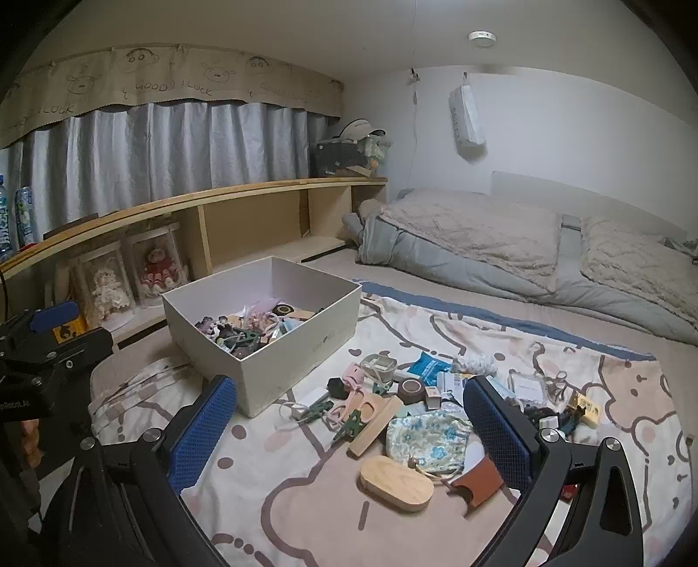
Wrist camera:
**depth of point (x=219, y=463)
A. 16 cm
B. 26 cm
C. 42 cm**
B

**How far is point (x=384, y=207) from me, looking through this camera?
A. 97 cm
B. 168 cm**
A

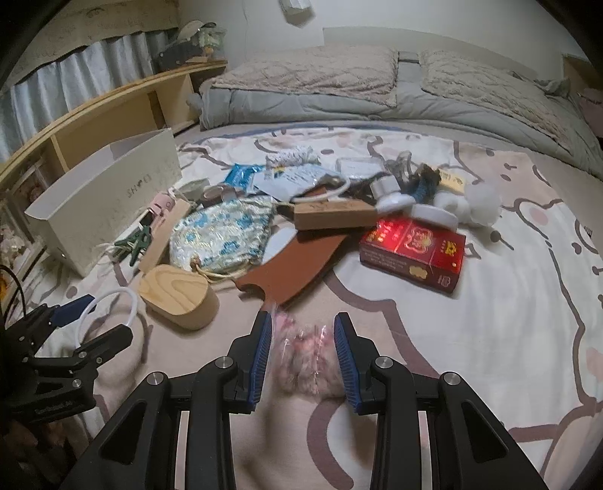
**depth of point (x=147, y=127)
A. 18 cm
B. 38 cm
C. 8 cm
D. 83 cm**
D

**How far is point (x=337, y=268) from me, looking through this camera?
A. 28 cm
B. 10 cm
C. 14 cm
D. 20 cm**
D

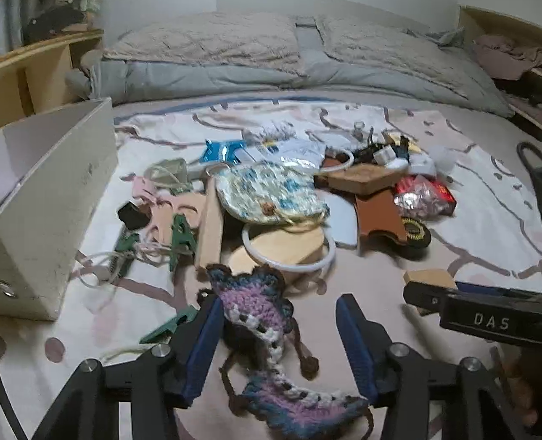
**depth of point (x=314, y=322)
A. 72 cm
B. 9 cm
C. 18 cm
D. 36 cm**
C

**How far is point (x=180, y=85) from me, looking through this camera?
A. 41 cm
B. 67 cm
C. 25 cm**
B

